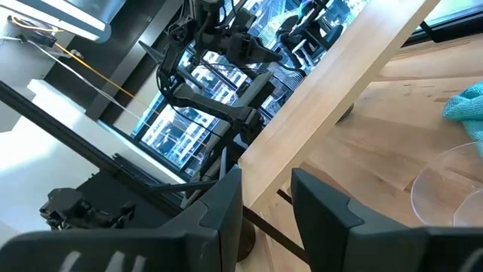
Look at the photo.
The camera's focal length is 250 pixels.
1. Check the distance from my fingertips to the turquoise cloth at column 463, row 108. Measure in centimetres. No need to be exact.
29 cm
